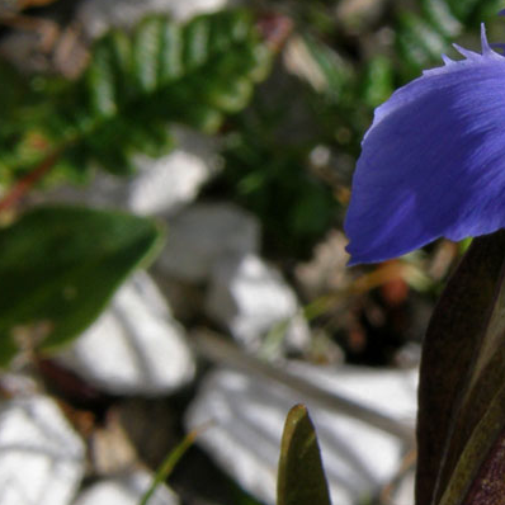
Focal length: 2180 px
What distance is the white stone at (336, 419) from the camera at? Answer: 215 millimetres
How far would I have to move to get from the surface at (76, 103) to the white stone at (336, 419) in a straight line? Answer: 39 millimetres
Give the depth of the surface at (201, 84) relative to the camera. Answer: 206 millimetres
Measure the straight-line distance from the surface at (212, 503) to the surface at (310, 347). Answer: 21 millimetres
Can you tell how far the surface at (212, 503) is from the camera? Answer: 214 millimetres
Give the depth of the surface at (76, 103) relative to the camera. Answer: 209 millimetres
